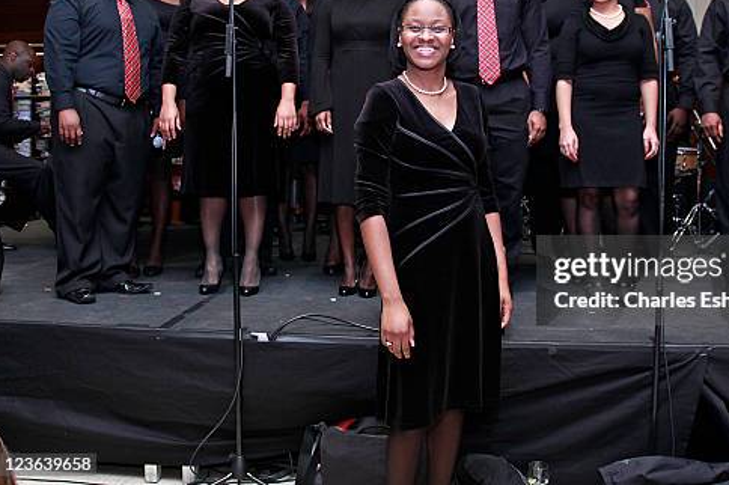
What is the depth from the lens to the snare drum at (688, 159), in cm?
612.1
